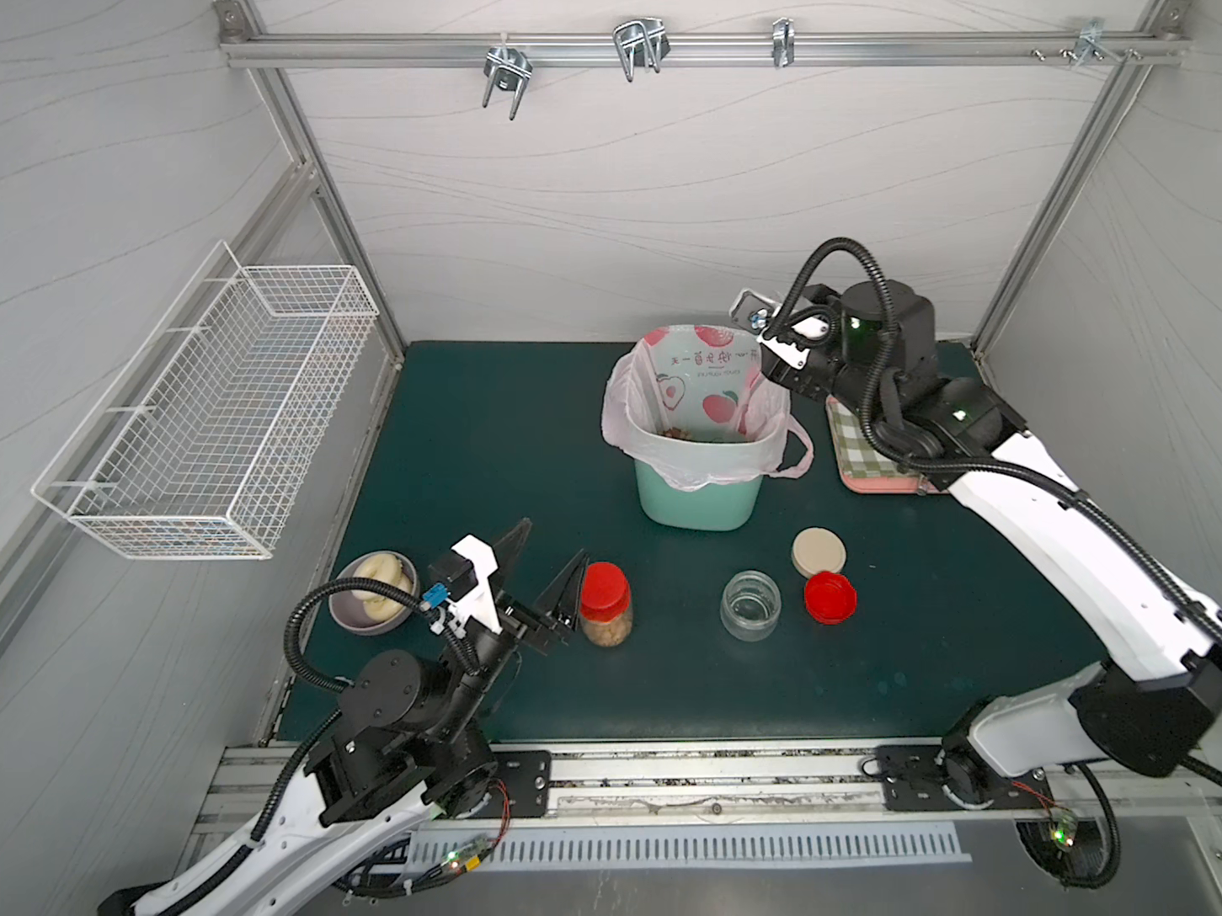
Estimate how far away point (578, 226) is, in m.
1.080
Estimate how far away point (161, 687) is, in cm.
67.7
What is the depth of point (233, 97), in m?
0.793
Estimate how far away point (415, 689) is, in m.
0.486
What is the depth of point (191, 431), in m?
0.686
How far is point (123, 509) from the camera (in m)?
0.600
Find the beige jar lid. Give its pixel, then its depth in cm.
(817, 549), 94.2 cm
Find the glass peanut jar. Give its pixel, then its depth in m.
(751, 601), 0.904 m
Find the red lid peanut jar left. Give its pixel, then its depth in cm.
(604, 604), 77.0 cm
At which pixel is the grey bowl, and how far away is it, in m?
(350, 612), 0.854 m
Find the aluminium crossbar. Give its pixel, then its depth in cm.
(1027, 49), 81.3 cm
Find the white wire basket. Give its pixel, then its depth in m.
(220, 433), 0.702 m
